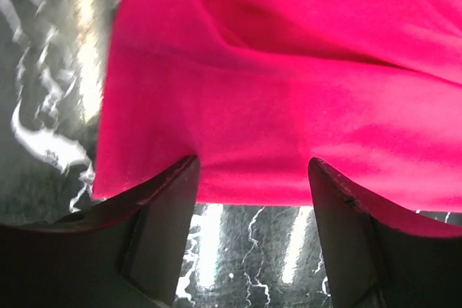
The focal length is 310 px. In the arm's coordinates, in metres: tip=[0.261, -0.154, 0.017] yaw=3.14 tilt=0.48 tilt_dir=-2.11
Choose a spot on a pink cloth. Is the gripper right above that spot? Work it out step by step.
Pink cloth: at (269, 51)
Spot straight below the gripper: (250, 163)
Offset right in the image ≈ 0.009 m
Offset up in the image ≈ 0.053 m
Image right, in the arm's axes = (cos(yaw), sin(yaw)) = (cos(3.14), sin(3.14)) = (-1.000, 0.002)
Image up, in the arm's axes = (-sin(yaw), cos(yaw)) = (-0.002, -1.000)
Move = offset right · image right + offset up · image up = 0.009 · (-1.000, 0.002) + 0.053 · (-0.002, -1.000) = (-0.009, -0.053) m
Goal = tip + move = (0.261, -0.154) + (-0.009, -0.053) = (0.252, -0.207) m
Length of the move = √((-0.009)² + (-0.053)²) = 0.054 m
Lined up (within 0.02 m)? 0.054 ≥ 0.02, so no
